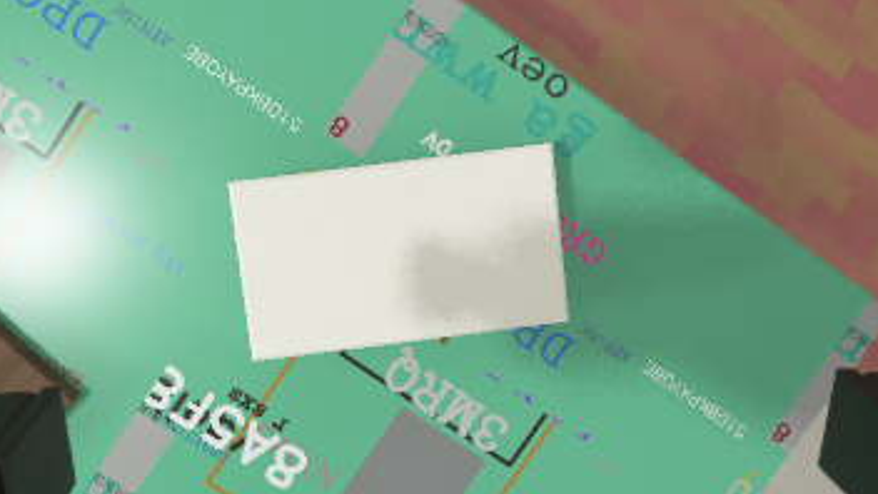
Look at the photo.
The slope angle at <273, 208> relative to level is 0 degrees.
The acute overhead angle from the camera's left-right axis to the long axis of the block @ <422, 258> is 6 degrees.
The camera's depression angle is 81 degrees.
